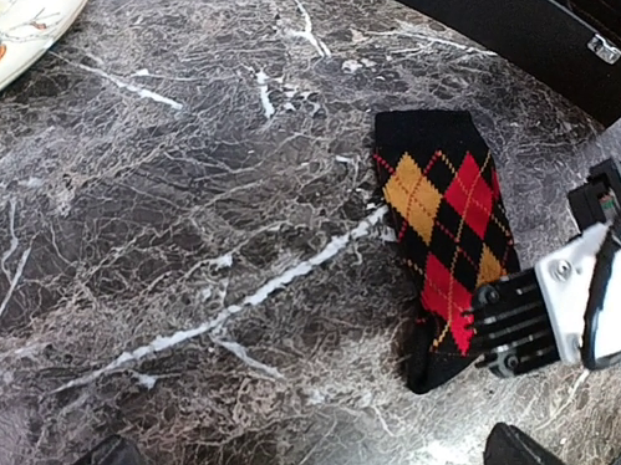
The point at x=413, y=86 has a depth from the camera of 0.29 m.
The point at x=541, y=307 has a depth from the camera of 0.12 m.
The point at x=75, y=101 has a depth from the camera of 0.23 m.
